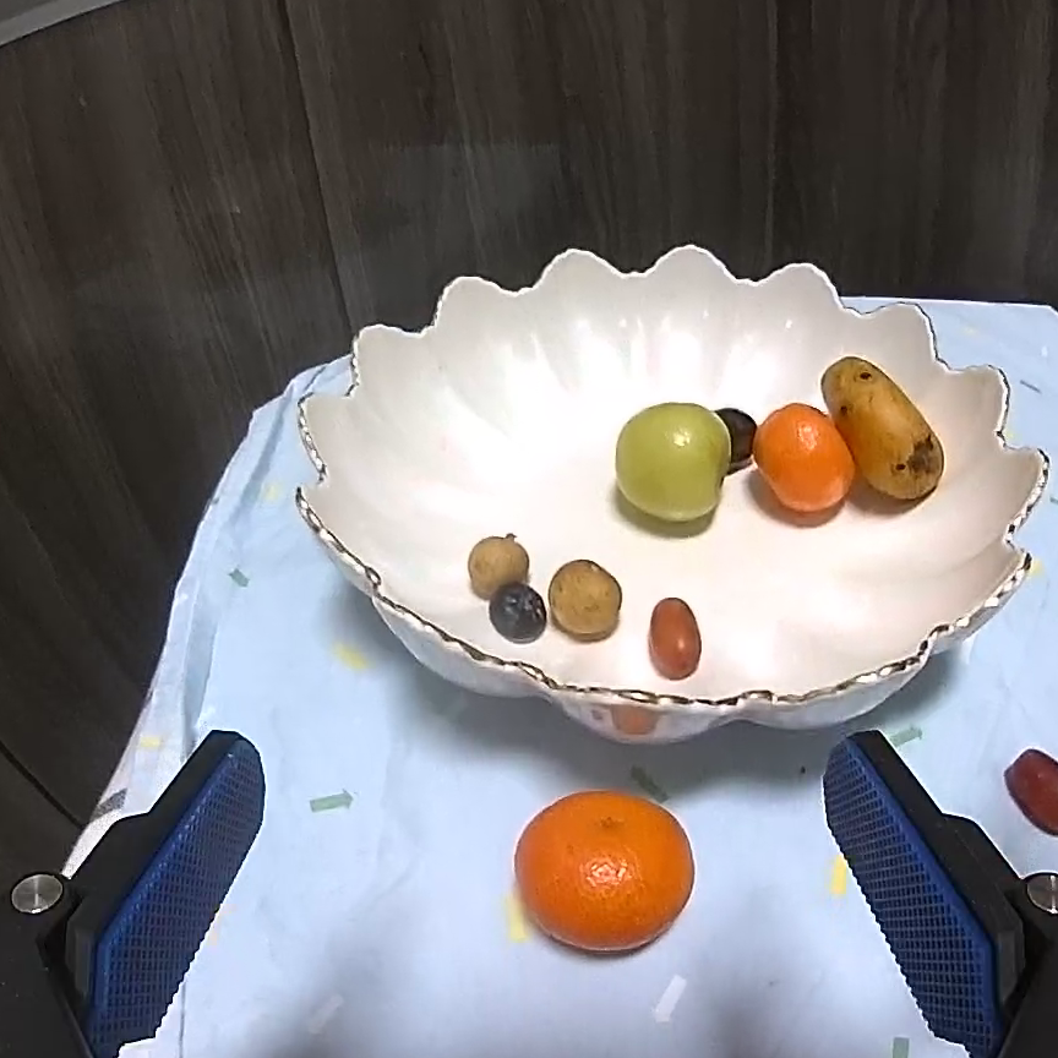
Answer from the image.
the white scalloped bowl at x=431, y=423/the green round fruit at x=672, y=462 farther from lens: the white scalloped bowl
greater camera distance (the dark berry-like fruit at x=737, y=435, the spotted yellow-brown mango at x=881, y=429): the dark berry-like fruit
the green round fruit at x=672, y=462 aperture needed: 0.045 metres
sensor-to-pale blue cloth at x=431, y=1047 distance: 0.167 metres
